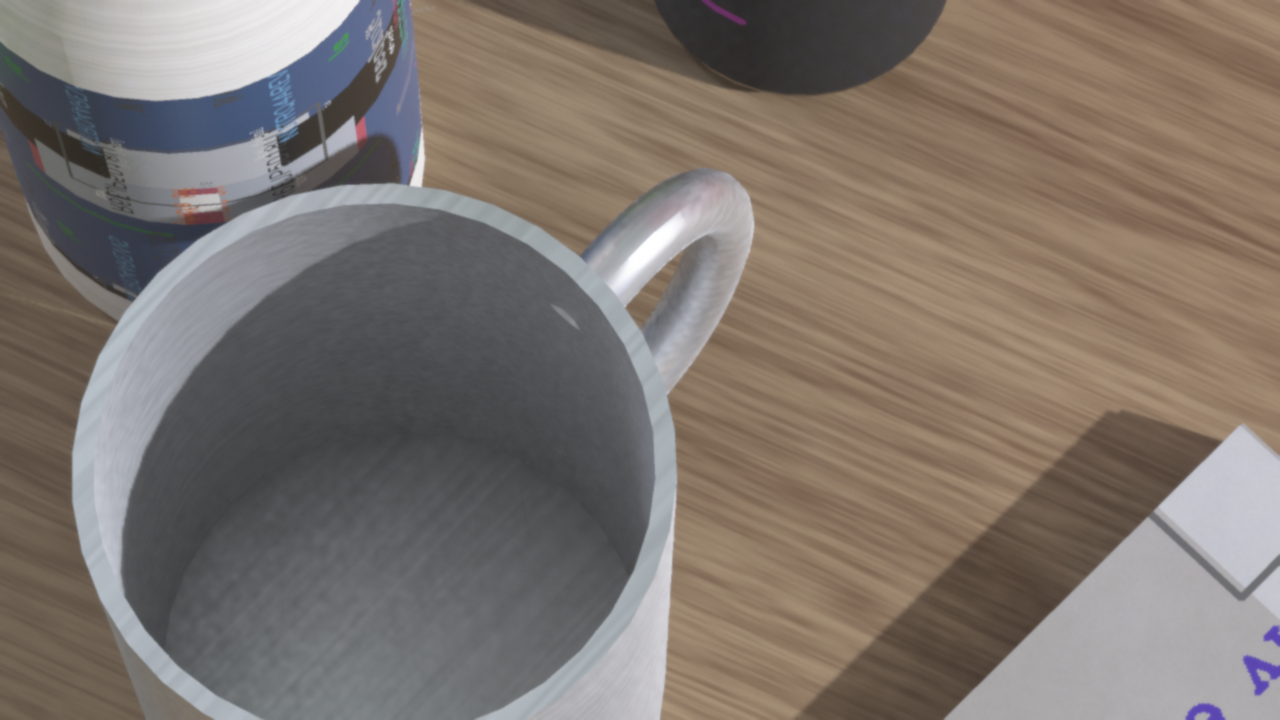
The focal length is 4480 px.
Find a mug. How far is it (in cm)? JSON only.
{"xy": [401, 458], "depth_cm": 73.5}
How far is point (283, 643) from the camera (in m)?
0.725
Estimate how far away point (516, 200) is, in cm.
75.4
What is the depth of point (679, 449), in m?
0.740
